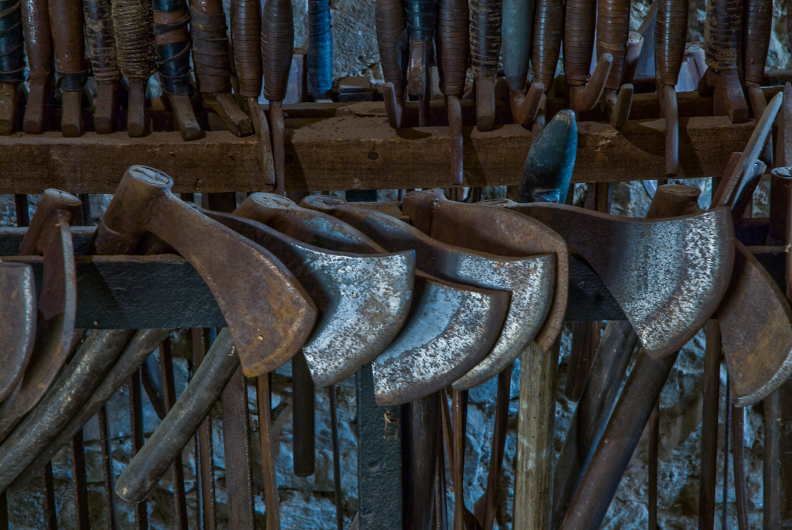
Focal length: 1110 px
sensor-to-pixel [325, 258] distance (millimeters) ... 853
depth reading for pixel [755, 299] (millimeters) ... 883
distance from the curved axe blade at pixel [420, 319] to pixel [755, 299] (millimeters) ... 267
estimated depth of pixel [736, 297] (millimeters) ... 894
